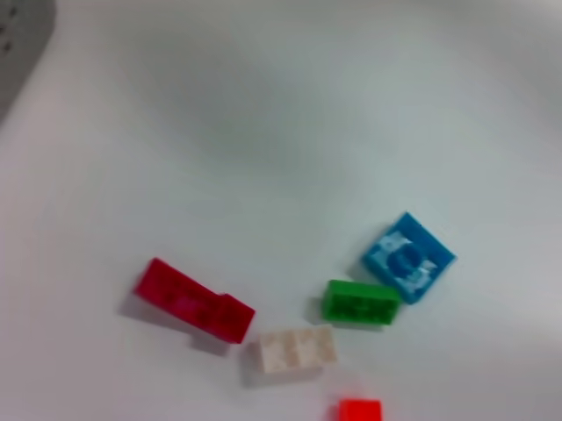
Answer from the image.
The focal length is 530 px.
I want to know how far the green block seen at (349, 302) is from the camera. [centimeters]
23.5 centimeters
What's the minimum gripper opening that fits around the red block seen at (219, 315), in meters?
0.016 meters
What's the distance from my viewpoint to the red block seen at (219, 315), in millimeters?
223 millimeters
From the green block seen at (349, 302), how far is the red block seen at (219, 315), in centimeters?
5.7 centimeters
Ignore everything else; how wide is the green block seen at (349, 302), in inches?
0.7 inches
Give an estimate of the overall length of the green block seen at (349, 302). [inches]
1.3 inches
